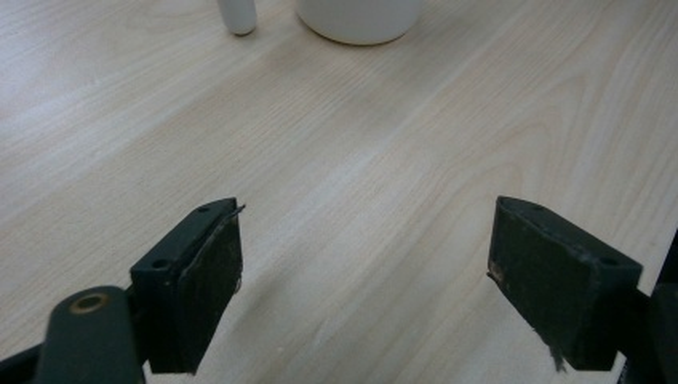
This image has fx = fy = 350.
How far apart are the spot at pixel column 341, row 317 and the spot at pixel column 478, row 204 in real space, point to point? 2.8 inches.
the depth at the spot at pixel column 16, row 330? 4.3 inches.
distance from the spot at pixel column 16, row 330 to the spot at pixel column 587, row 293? 6.1 inches.
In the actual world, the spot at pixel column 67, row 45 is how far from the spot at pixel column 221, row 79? 3.2 inches.
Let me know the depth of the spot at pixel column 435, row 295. 4.8 inches.
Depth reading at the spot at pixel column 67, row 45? 6.9 inches.
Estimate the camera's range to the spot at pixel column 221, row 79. 6.6 inches.
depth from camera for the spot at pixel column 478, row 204 5.6 inches.
